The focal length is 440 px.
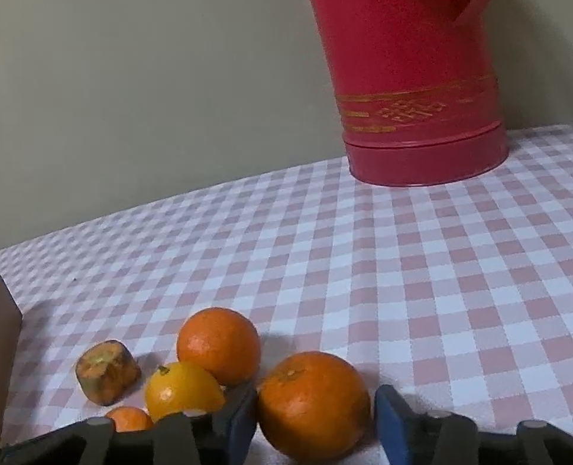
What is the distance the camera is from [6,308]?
0.310 m

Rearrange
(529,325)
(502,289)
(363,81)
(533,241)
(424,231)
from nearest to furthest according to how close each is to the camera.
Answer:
(529,325) → (502,289) → (533,241) → (424,231) → (363,81)

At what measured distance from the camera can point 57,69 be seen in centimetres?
50.2

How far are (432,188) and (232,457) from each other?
0.934 ft

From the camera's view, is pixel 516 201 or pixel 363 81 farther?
pixel 363 81

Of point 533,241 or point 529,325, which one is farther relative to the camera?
point 533,241

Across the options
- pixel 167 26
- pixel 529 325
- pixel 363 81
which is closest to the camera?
pixel 529 325

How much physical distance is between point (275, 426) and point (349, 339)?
8.8 centimetres

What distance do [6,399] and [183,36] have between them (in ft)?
1.337

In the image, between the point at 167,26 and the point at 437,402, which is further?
the point at 167,26

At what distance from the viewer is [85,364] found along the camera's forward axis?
0.687 ft

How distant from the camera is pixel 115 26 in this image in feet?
1.536

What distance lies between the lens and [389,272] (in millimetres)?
247

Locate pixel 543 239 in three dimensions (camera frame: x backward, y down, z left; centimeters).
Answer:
(-23.0, 0.0, -15.1)

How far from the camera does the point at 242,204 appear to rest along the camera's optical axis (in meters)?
0.417

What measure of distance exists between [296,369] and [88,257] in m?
0.357

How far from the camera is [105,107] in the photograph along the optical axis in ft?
1.695

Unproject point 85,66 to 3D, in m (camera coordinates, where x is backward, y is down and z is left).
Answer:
(-0.496, -0.218, 0.256)

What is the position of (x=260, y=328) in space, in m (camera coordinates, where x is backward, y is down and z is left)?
(-0.235, 0.052, 0.014)

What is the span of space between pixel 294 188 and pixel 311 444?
0.315 m

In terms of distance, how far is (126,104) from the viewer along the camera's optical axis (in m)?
0.511

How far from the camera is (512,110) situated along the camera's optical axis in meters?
0.429

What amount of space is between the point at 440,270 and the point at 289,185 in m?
0.219
